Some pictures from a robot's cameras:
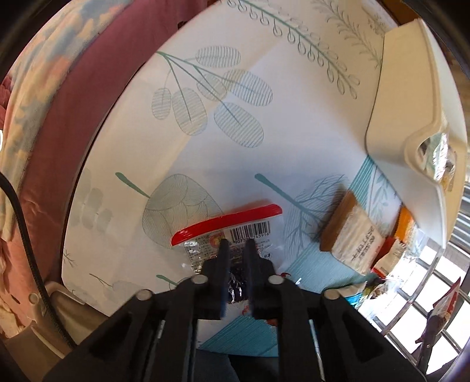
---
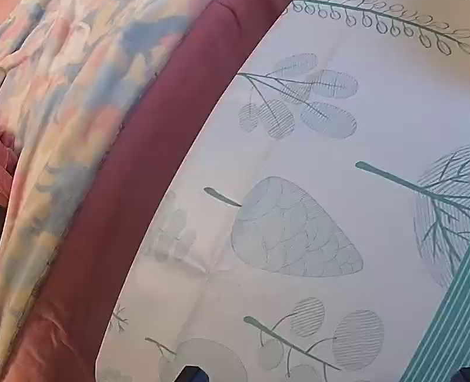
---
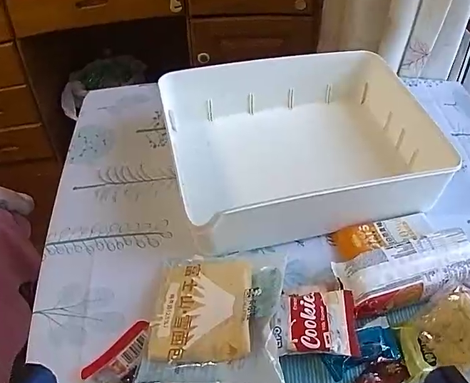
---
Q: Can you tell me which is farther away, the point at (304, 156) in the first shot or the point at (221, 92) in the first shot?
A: The point at (304, 156) in the first shot
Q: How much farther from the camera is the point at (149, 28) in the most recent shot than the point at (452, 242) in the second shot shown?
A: 134.0 cm
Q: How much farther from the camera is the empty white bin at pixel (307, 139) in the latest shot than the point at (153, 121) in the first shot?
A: 45.9 cm
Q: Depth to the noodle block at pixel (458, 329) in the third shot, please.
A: 35.9 cm
